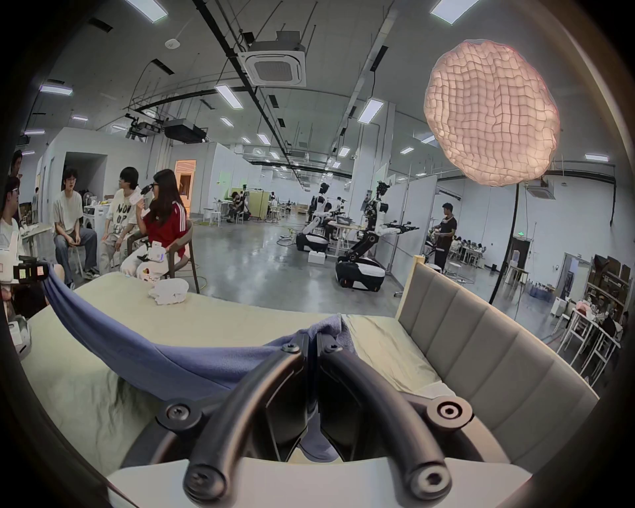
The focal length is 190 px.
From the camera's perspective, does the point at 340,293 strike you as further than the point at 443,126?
Yes

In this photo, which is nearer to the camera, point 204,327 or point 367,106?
point 204,327

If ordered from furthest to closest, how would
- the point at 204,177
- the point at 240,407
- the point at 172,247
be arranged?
the point at 204,177 → the point at 172,247 → the point at 240,407

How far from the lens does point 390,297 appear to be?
2.452 m

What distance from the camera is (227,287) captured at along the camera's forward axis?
199.5 centimetres

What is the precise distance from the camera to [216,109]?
5.012 m

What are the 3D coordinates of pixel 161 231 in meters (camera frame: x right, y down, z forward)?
(-1.224, -0.184, 1.135)

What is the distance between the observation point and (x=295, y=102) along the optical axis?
521.3cm

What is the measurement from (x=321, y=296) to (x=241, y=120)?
23.989 ft

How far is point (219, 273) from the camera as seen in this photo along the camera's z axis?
234.1 centimetres

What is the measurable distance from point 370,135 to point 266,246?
4.796 meters

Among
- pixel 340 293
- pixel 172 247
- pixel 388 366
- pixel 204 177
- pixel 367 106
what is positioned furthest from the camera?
pixel 204 177

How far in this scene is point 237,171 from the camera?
6.452 meters

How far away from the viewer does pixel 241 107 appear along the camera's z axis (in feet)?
11.943

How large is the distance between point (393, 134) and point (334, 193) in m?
3.230

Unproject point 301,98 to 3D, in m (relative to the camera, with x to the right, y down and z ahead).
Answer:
(-0.573, -5.349, 4.968)

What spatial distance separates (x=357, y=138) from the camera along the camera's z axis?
18.937ft

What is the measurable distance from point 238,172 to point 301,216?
10.125ft

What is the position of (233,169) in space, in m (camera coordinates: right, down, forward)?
(-3.308, -3.315, 6.418)

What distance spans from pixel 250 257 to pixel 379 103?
393.3cm

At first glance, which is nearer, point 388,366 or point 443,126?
point 388,366

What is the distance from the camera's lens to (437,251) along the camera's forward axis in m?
3.214

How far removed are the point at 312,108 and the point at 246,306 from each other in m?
7.108
